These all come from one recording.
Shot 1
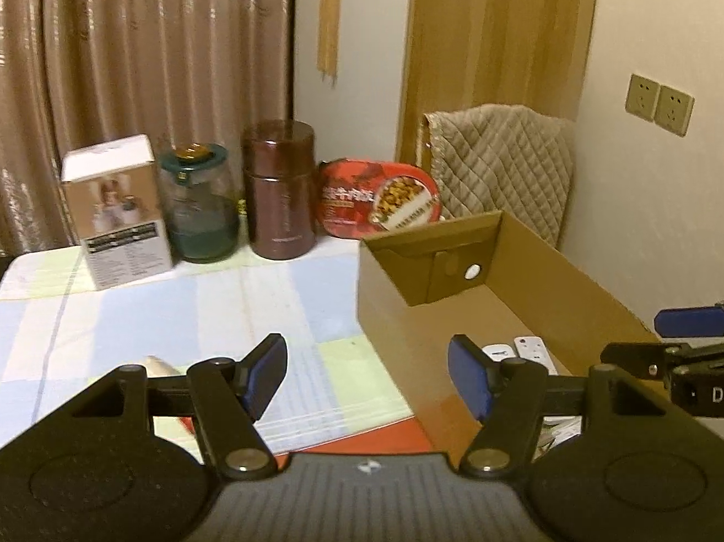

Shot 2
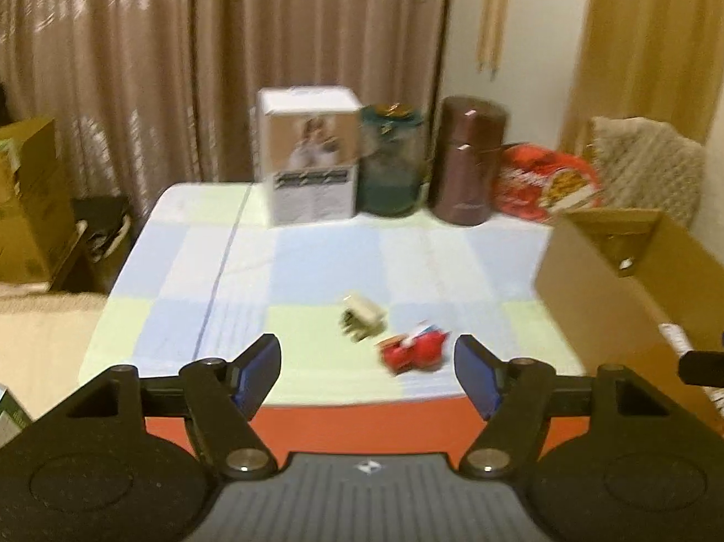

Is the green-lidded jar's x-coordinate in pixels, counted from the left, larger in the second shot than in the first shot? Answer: Yes.
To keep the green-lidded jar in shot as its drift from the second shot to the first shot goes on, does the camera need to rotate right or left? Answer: Left.
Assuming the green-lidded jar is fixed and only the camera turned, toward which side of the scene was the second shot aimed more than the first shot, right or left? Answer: Left.
